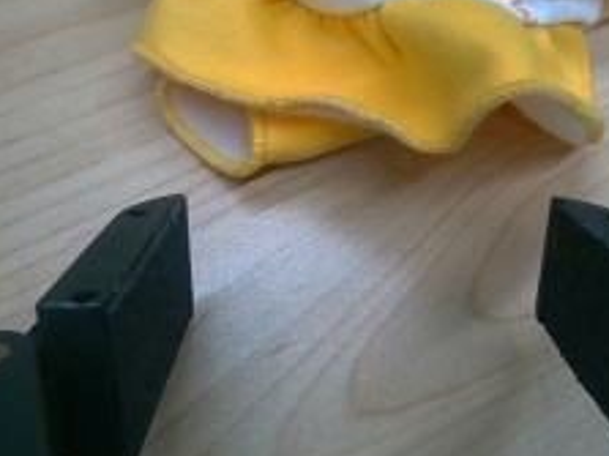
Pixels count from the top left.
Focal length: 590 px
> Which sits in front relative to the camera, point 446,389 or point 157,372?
point 157,372
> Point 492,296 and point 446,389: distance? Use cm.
2.1 centimeters
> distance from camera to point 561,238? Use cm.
8.9 centimeters
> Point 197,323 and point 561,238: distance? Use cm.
6.4 centimeters
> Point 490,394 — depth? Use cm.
10.7 centimeters
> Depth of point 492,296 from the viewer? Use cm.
11.6 centimeters
